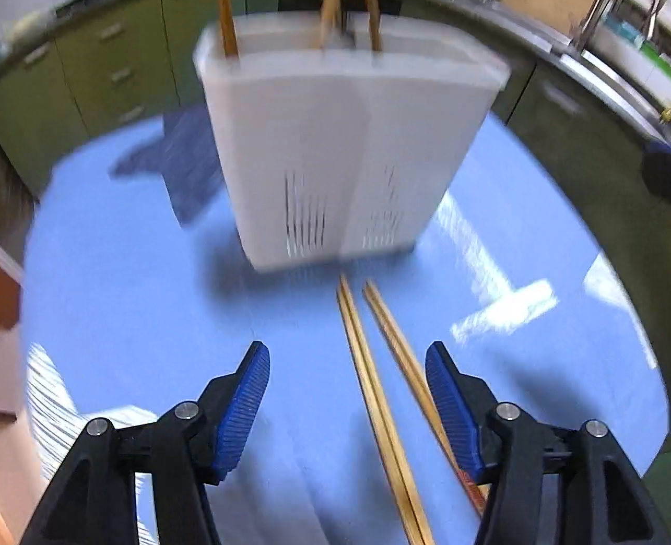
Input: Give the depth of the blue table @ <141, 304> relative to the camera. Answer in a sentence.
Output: Relative to the camera, the blue table @ <141, 304> sits at a depth of 20.9 centimetres.
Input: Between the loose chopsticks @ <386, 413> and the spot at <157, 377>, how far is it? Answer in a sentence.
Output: Measured point to point, the spot at <157, 377> and the loose chopsticks @ <386, 413> are 15.4 centimetres apart.
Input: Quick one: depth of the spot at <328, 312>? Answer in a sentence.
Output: The spot at <328, 312> lies at roughly 22.2 centimetres from the camera.
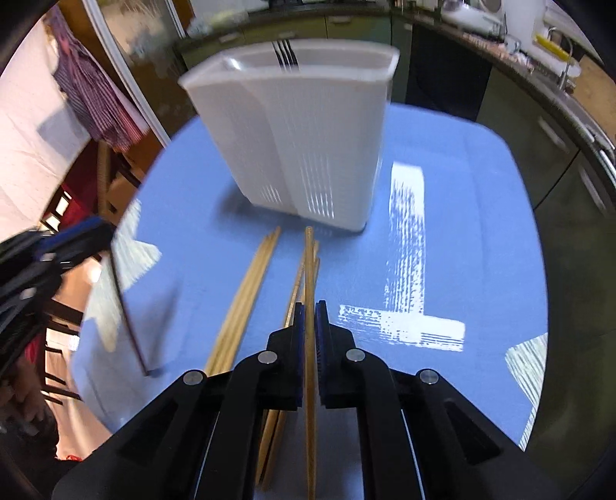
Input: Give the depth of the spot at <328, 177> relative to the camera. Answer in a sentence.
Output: Relative to the camera, the spot at <328, 177> sits at a depth of 16.6 centimetres.
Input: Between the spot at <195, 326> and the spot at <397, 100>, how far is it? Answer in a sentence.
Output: Measured point to point, the spot at <397, 100> and the spot at <195, 326> are 166.4 centimetres apart.
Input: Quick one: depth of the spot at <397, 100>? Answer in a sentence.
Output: The spot at <397, 100> lies at roughly 124.5 centimetres from the camera.
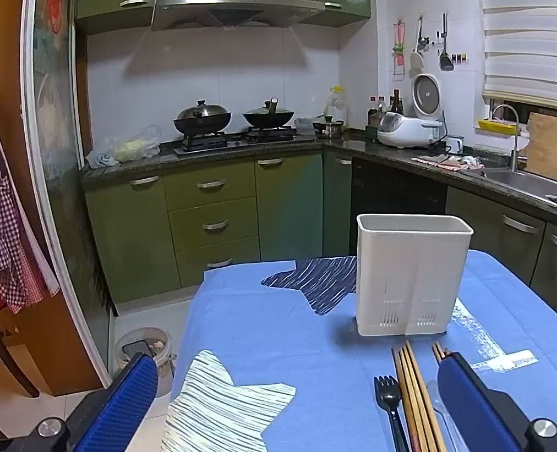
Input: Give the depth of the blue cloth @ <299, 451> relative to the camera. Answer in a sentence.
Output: Relative to the camera, the blue cloth @ <299, 451> sits at a depth of 27.4 centimetres.
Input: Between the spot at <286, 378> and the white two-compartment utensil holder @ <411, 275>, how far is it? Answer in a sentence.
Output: Measured point to point, the white two-compartment utensil holder @ <411, 275> and the spot at <286, 378> are 19.8 centimetres apart.
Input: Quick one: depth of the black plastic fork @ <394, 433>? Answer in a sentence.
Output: The black plastic fork @ <394, 433> lies at roughly 28.1 centimetres from the camera.
